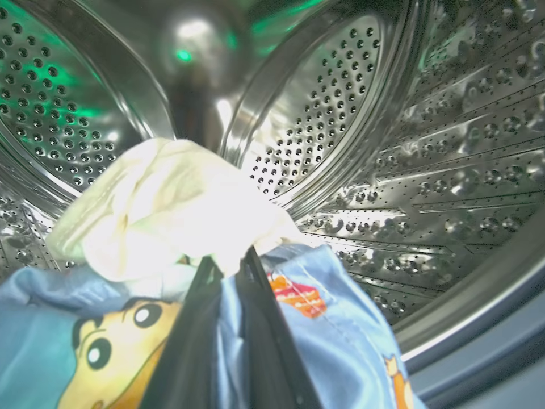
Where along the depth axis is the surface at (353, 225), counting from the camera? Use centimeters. Around 35.1 centimeters.
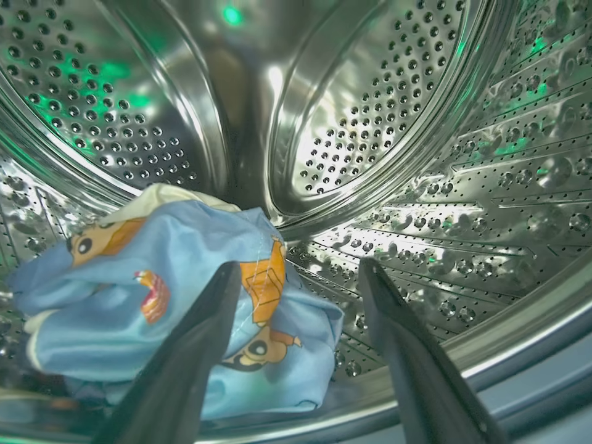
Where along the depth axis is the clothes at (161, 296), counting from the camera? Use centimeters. Around 13.5 centimeters.
